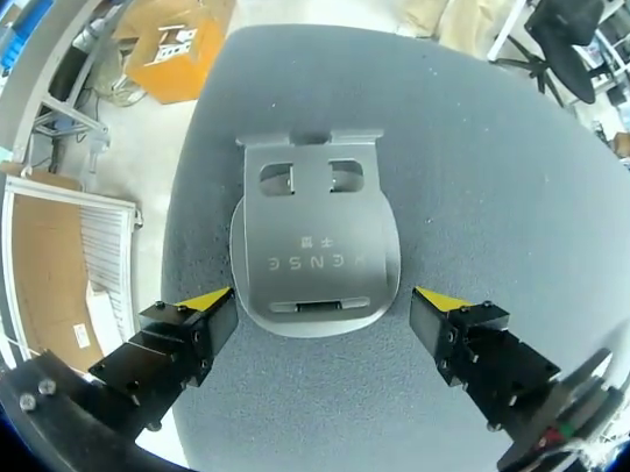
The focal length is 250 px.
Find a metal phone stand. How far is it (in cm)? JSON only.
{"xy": [312, 236], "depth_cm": 10.1}
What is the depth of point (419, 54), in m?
0.138
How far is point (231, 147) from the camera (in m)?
0.126
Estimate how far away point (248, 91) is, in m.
0.131
